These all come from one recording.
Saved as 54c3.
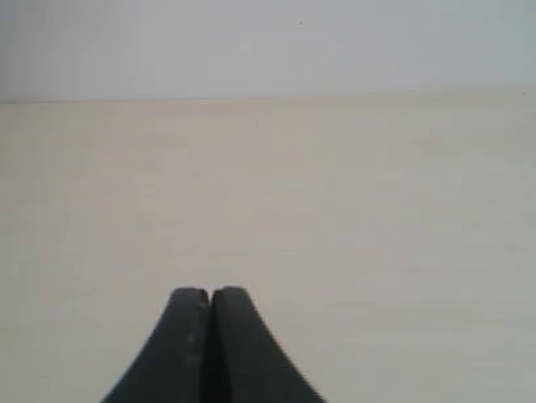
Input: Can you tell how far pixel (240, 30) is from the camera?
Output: About 629 mm.
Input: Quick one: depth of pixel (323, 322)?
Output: 398 mm, roughly.
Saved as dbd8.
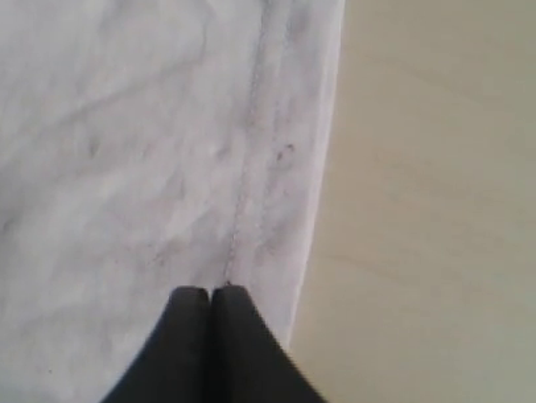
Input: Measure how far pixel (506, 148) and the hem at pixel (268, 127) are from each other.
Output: That's roughly 66 mm.
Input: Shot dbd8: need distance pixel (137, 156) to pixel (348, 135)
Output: Approximately 59 mm.
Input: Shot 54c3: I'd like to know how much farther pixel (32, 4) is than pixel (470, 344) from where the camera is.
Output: Close to 200 mm.
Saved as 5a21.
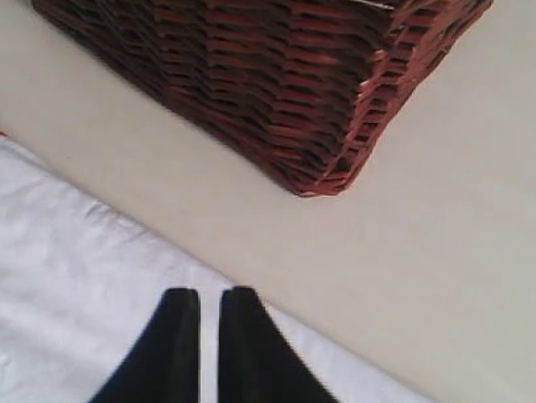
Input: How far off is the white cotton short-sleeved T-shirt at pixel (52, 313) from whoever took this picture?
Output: About 376 mm from the camera.
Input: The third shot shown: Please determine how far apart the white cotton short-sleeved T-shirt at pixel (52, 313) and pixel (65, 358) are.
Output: I get 27 mm.
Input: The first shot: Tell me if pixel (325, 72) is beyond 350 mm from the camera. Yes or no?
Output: yes
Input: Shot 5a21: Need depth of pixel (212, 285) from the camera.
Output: It's roughly 389 mm from the lens.
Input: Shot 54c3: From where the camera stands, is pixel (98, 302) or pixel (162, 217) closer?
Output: Pixel (98, 302), I think.
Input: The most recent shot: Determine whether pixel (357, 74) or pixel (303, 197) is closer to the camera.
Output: Pixel (357, 74) sits closer.
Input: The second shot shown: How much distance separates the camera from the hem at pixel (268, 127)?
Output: About 180 mm from the camera.
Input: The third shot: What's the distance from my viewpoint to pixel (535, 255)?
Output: I'd estimate 414 mm.
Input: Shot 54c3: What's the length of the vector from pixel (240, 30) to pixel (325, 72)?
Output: I'd say 98 mm.
